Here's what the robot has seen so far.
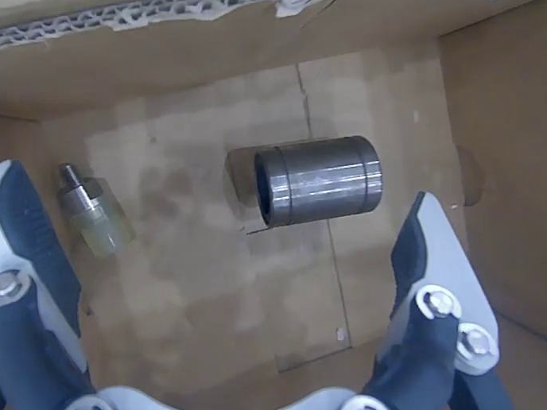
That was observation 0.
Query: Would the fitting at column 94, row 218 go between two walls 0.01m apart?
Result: no
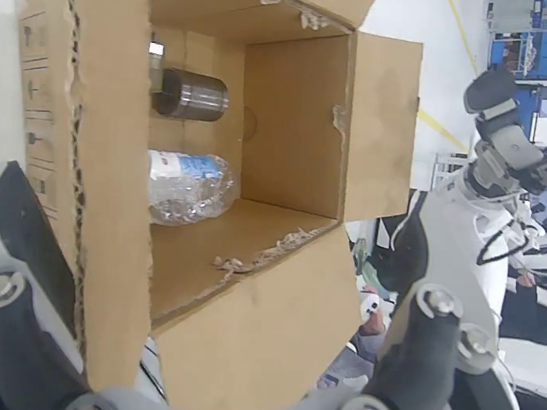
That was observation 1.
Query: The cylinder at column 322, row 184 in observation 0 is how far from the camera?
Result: 0.216m.
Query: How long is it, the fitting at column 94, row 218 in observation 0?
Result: close to 0.061m
